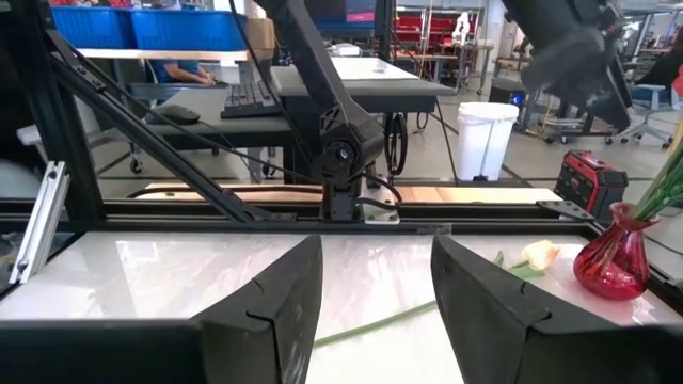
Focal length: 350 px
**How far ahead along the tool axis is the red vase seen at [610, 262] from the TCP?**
239mm from the fingertips.

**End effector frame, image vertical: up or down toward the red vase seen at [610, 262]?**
The gripper should go down.

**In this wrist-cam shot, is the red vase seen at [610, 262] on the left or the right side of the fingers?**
For the red vase seen at [610, 262], it's right.

